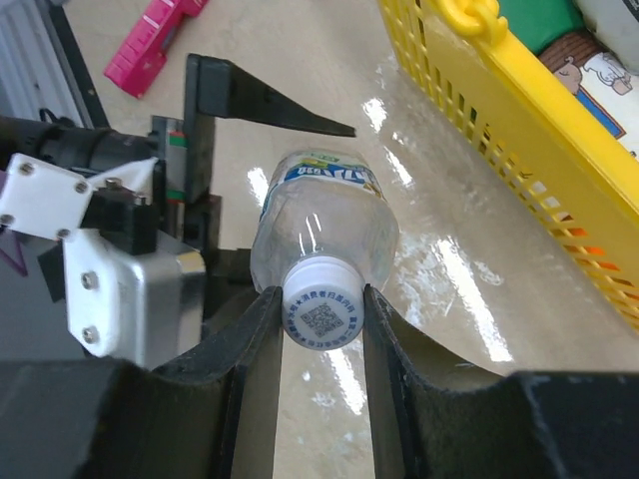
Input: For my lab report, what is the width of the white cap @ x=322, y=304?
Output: approximately 2.8 cm
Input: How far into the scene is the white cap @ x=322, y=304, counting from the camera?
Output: approximately 13.4 cm
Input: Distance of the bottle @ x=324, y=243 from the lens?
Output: approximately 16.6 cm
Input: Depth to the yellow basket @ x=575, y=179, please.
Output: approximately 22.7 cm
